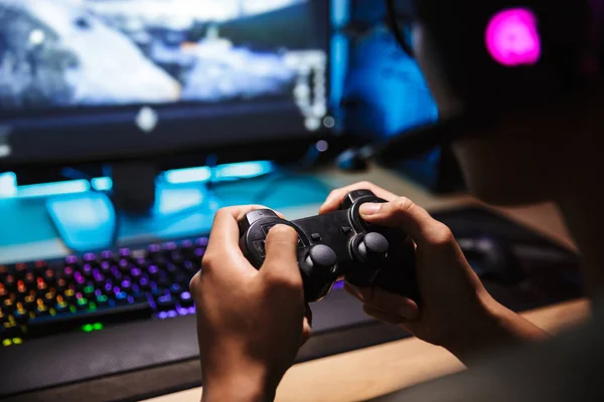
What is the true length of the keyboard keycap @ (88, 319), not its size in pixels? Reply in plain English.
The length of the keyboard keycap @ (88, 319) is about 0.118 m.
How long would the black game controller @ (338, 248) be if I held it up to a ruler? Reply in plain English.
A ruler laid along the black game controller @ (338, 248) would read about 0.149 m.
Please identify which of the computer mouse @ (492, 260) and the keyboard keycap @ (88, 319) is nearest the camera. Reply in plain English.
In this photo, of the computer mouse @ (492, 260) and the keyboard keycap @ (88, 319), the one closer to the camera is the keyboard keycap.
